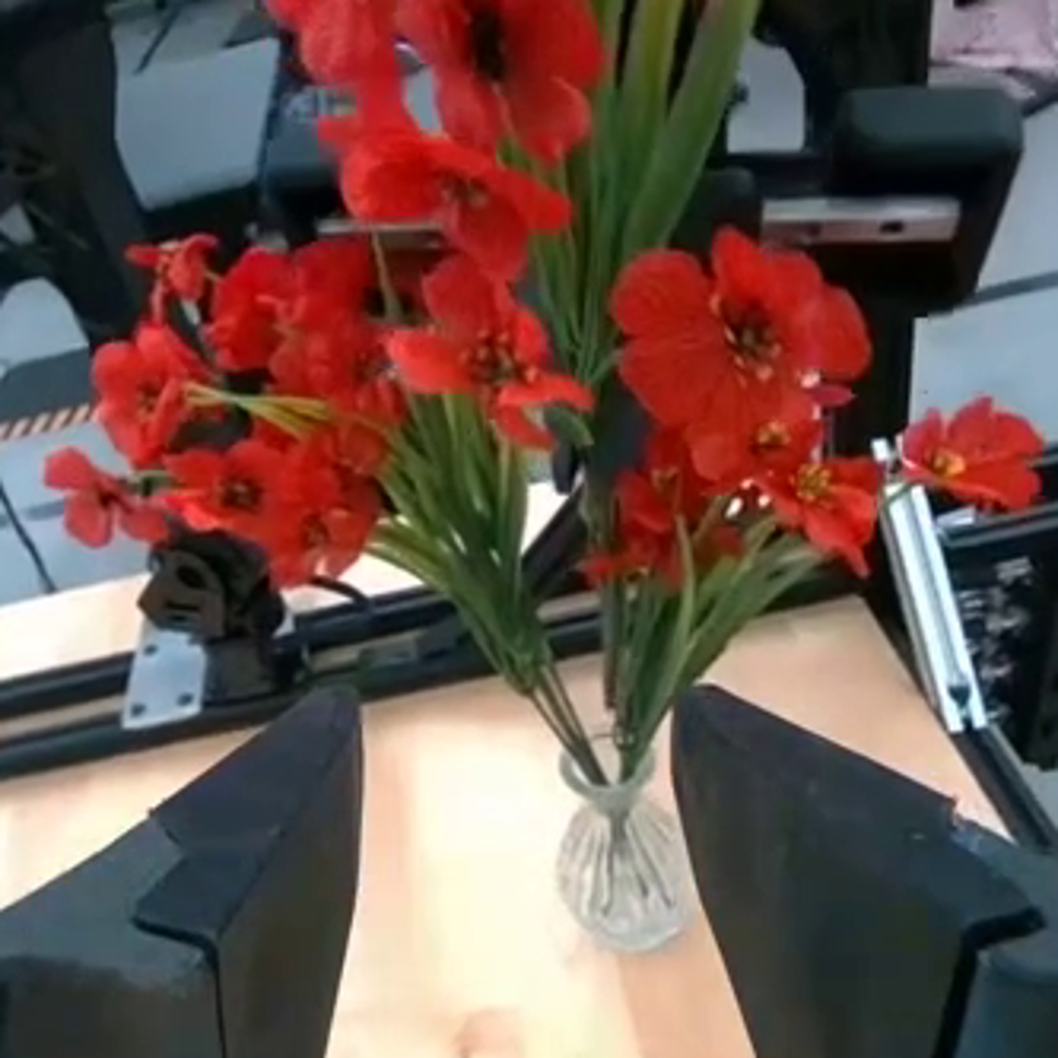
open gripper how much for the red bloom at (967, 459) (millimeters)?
35 mm
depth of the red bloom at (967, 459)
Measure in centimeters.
26.4 cm
